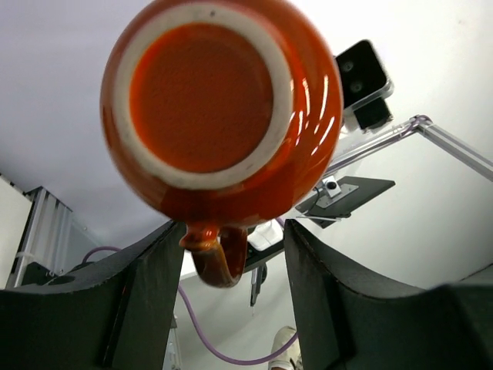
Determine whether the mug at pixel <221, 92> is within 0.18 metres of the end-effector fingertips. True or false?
true

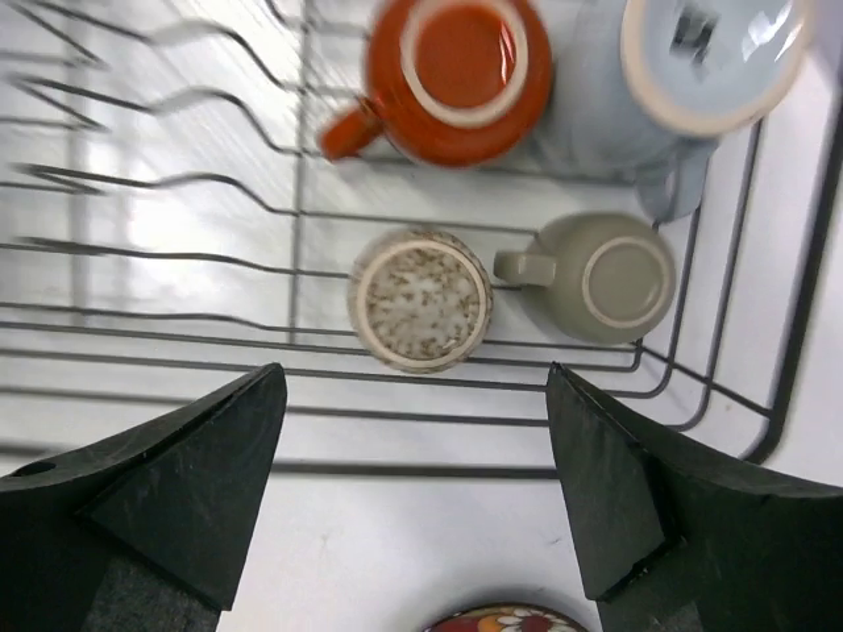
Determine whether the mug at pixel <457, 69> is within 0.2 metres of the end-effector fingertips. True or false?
true

